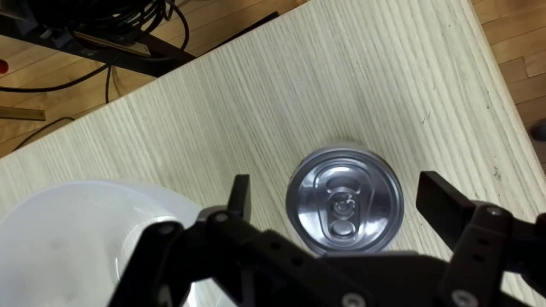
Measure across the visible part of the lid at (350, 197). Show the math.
True size ≈ 5.4 cm
Opposite edges: (286, 200), (402, 196)
Apparent size = √((402 - 286)² + (200 - 196)²) = 116 px
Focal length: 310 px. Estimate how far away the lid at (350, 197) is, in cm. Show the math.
Depth = focal length × true size / apparent size = 310 × 5.4 / 116 = 14.4 cm
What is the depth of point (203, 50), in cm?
103.3
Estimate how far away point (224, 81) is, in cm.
26.1
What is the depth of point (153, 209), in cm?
28.1
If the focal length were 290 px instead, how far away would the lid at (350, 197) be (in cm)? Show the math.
Depth = focal length × true size / apparent size = 290 × 5.4 / 116 = 13.5 cm
